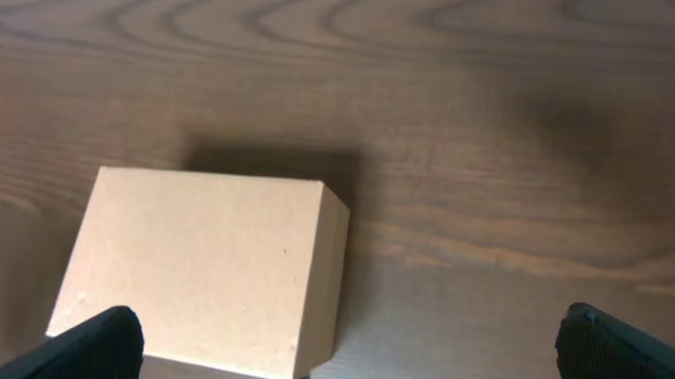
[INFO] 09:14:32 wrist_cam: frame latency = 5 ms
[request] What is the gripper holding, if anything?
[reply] Nothing
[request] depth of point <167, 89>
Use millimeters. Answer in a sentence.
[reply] I'd estimate 493mm.
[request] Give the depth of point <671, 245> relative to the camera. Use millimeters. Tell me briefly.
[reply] 338mm or so.
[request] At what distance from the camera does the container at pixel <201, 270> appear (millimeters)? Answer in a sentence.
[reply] That's 313mm.
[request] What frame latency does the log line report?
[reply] The log line reports a frame latency of 5 ms.
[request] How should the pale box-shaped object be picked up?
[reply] Grip it gently across two opposite sides so that it doesn't get dented or slip.
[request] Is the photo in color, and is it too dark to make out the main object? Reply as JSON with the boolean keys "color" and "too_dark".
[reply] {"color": true, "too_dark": false}
